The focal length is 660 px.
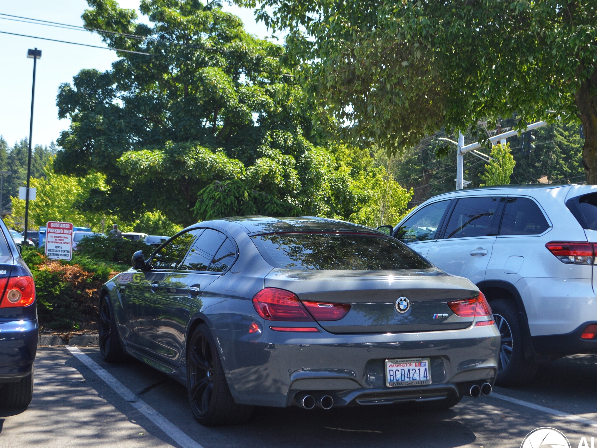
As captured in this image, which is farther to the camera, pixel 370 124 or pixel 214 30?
pixel 214 30

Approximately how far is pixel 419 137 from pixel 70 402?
8504 mm

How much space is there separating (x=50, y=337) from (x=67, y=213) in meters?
53.1

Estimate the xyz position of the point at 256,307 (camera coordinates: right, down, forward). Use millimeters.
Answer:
(-276, 543, 4318)

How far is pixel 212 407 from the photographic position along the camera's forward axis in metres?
4.61

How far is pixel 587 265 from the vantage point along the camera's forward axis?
553cm

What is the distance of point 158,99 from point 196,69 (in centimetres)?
256

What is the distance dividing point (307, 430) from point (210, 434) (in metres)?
0.70

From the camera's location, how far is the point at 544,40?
9582mm

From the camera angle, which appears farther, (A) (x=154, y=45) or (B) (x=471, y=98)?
(A) (x=154, y=45)

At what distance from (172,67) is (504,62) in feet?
61.9

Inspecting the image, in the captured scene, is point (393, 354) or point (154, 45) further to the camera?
point (154, 45)

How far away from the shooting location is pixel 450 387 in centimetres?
433

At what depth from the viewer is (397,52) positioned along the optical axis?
33.1 ft

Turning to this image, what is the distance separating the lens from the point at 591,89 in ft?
33.1

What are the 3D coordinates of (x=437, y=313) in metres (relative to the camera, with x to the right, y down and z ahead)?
(0.93, 0.60, 4.42)

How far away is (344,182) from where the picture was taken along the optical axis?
1067 inches

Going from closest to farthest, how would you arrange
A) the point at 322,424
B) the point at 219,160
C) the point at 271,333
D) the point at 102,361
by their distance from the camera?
the point at 271,333
the point at 322,424
the point at 102,361
the point at 219,160

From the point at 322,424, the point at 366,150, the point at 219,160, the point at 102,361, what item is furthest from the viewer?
the point at 219,160

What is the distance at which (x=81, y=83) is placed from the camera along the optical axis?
27.2 m

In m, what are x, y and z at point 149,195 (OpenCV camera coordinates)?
(-6.05, -1.18, 26.94)

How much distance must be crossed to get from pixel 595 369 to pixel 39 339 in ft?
21.3

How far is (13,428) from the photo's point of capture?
4.83m
